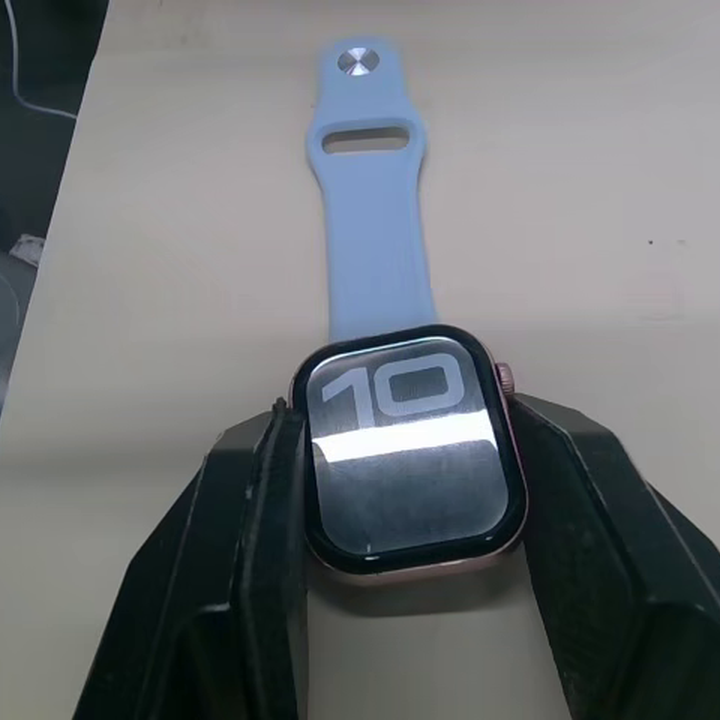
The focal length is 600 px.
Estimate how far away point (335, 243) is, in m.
0.120
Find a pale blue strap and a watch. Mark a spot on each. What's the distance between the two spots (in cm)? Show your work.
Pale blue strap: pixel (380, 284), depth ≈ 11.6 cm
Watch: pixel (416, 494), depth ≈ 8.8 cm
Offset in the image plane ≈ 3.5 cm
Depth offset = 11.6 - 8.8 = 2.8 cm
Total distance = sqrt(offset in the image plane^2 + depth offset^2) = sqrt(3.5^2 + 2.8^2) = 4.5 cm
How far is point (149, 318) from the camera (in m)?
0.114
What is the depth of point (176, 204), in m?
0.127
